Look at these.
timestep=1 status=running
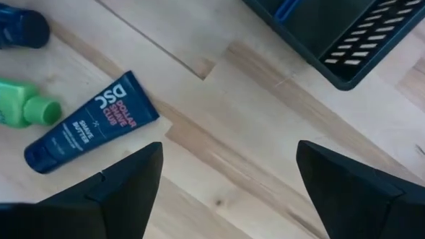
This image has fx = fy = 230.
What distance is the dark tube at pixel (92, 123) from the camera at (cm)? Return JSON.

{"value_cm": 18.8}

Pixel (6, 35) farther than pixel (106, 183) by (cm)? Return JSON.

{"value_cm": 10.4}

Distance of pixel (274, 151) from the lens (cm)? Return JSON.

{"value_cm": 20.1}

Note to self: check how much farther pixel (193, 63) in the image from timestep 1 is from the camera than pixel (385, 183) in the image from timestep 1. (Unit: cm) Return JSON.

{"value_cm": 12.7}

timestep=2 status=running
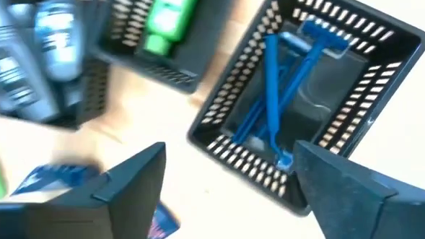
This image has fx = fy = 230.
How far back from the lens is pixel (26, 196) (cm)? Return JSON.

{"value_cm": 31.3}

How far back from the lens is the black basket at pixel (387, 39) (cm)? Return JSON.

{"value_cm": 17.3}

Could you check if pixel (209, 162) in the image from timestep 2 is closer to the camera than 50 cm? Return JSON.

{"value": true}

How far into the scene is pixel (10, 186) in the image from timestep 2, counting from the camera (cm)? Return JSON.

{"value_cm": 32.0}

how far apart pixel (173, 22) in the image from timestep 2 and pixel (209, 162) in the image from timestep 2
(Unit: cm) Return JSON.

{"value_cm": 14.5}

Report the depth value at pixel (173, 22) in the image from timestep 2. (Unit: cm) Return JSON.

{"value_cm": 22.6}

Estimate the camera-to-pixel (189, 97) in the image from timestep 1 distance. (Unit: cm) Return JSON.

{"value_cm": 19.8}

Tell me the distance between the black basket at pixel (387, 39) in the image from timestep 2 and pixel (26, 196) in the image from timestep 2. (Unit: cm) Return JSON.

{"value_cm": 43.5}

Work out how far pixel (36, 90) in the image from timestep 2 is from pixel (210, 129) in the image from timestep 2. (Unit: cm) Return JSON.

{"value_cm": 15.8}

